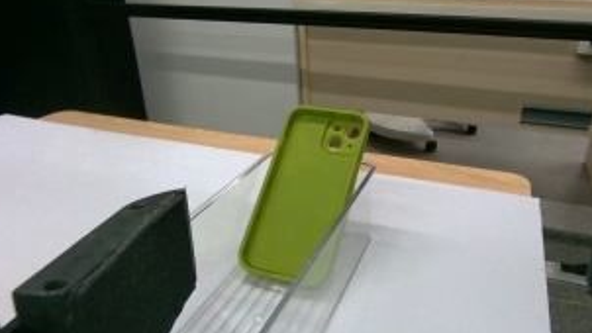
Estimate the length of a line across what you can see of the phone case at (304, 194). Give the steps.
True span ≈ 15.2 cm
Opposite edges: (274, 277), (336, 110)
Span in pixels = √((336 - 274)² + (277 - 110)²) = 178 px
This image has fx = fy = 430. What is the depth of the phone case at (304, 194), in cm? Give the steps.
Distance from the camera = focal length · true span / span in pixels = 430 · 15.2 / 178 = 36.7 cm
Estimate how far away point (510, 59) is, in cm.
135.9
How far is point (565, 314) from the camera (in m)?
1.13
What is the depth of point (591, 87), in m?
1.32
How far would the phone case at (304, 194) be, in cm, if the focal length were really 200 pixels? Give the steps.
Distance from the camera = focal length · true span / span in pixels = 200 · 15.2 / 178 = 17.1 cm
